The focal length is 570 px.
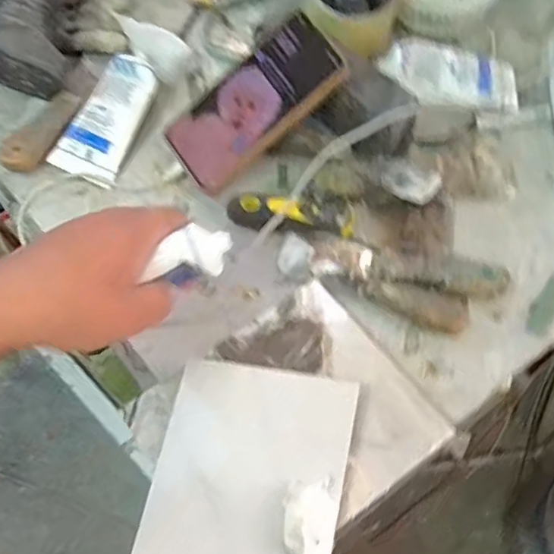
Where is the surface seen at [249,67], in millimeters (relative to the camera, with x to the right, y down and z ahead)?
(-22, -177, 545)

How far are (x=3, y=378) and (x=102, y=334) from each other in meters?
1.29

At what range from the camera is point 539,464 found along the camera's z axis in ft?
4.25

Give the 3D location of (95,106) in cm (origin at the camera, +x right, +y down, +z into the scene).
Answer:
(-16.4, -15.0, 57.9)

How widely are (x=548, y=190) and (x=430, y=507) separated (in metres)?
1.02

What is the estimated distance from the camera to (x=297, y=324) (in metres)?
0.47

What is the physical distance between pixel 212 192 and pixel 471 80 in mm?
263

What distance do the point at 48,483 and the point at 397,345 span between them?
120.4cm

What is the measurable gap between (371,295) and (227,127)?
7.74 inches

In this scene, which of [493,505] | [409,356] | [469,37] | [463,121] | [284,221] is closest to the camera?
[409,356]

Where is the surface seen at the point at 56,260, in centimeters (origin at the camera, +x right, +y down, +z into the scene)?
(-12.3, -0.6, 34.0)

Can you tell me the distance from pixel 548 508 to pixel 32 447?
121.3 cm

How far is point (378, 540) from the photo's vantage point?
4.295ft

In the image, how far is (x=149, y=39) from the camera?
0.61 m

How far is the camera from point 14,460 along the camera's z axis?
1403 mm

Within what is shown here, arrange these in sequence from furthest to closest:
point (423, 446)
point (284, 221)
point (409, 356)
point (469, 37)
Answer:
point (469, 37) → point (284, 221) → point (409, 356) → point (423, 446)

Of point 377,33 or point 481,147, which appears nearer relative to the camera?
point 481,147

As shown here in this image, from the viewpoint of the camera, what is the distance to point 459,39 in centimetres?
62.7

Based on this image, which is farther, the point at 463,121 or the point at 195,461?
the point at 463,121

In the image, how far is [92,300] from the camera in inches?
13.59

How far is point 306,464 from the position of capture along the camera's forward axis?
1.272 feet

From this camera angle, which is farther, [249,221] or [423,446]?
[249,221]

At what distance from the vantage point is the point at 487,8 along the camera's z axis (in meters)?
0.62
